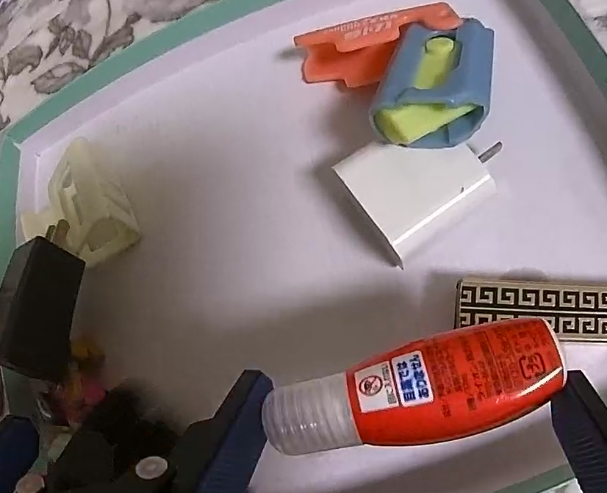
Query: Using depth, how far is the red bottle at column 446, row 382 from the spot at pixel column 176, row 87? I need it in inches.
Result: 7.7 in.
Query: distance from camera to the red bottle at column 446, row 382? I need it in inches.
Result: 3.8 in.
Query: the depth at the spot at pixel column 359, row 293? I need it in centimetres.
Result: 16.7 cm.
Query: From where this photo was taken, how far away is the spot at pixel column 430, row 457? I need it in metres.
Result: 0.146 m.
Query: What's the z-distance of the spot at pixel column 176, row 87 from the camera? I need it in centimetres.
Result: 22.1 cm.
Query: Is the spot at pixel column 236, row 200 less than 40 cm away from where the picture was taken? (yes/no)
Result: Yes.
